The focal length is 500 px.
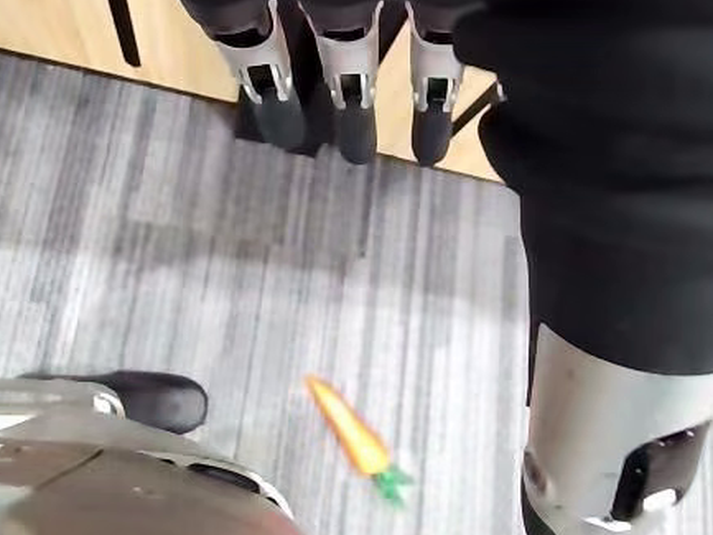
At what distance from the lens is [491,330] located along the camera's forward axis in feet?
2.364

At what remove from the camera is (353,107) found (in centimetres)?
17.0

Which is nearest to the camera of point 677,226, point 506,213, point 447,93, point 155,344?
point 677,226

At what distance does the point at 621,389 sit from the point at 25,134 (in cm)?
70.3

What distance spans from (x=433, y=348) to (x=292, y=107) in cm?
56.9

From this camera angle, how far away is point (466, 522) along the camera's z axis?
66.0 cm

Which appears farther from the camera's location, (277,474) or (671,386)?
(277,474)

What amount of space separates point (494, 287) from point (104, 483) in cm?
63.3

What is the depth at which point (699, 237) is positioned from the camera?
5.7 cm

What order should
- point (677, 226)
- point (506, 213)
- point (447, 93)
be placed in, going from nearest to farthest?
point (677, 226) → point (447, 93) → point (506, 213)

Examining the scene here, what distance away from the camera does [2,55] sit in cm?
62.3

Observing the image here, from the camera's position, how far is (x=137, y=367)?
23.48 inches

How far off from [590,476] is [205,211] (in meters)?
0.615

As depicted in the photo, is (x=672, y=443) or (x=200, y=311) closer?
(x=672, y=443)

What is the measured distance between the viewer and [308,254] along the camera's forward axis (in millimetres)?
670

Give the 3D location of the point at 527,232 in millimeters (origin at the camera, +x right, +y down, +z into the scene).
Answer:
(28, -6, 78)

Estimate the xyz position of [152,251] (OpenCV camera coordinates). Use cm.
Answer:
(-24.1, -1.9, 62.3)

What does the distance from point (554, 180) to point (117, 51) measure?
1.895 feet

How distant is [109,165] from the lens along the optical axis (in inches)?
24.77

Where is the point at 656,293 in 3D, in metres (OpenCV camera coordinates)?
(0.041, 0.004, 0.064)

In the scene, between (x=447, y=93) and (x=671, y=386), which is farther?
(x=447, y=93)

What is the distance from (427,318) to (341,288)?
0.427ft

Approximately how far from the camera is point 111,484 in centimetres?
17.8
